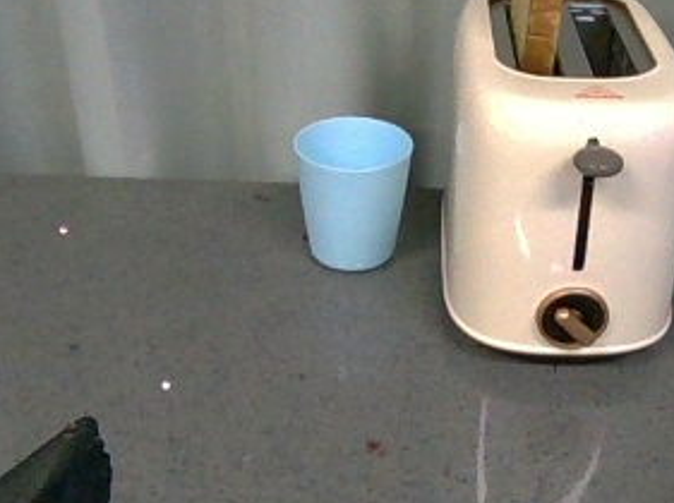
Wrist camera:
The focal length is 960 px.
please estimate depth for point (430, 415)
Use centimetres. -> Approximately 52.1 centimetres.
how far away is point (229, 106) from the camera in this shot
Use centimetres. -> Close to 75.3 centimetres.
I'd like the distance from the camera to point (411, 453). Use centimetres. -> Looks like 49.5 centimetres.
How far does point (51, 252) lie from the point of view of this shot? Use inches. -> Depth: 26.5 inches.
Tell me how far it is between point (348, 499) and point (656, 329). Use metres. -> About 0.208 metres, straight-line.
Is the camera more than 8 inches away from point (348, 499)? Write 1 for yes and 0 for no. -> 1
